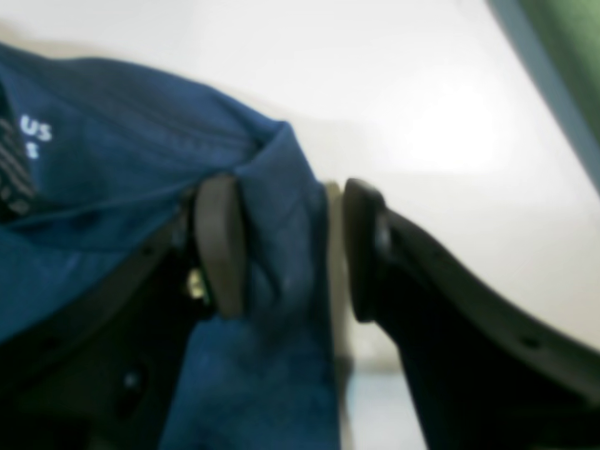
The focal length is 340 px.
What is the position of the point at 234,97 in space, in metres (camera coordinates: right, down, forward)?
(-0.022, -0.041, 0.111)

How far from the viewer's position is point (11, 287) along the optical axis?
116 mm

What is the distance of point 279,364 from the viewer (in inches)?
4.57

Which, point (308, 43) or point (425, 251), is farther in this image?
point (308, 43)

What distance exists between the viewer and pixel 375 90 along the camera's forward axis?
115 millimetres

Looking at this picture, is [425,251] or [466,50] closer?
[425,251]

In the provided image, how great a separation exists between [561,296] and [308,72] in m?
0.119

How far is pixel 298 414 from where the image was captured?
119mm

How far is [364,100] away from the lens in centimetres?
11.6

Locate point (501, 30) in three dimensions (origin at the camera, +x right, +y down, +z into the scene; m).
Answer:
(0.065, -0.063, 0.111)

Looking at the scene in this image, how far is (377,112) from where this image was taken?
0.381 feet

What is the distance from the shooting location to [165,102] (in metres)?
0.109

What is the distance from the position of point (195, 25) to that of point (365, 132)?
0.067 meters

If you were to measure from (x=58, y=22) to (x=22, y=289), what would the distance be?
92 mm

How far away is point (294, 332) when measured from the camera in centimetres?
11.4

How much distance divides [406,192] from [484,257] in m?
0.037

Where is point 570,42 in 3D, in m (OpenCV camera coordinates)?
(0.084, -0.057, 0.107)

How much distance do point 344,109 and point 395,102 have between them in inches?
0.68

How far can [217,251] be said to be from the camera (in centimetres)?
8.5

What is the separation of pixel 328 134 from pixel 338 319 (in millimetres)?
64

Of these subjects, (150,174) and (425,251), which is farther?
(150,174)
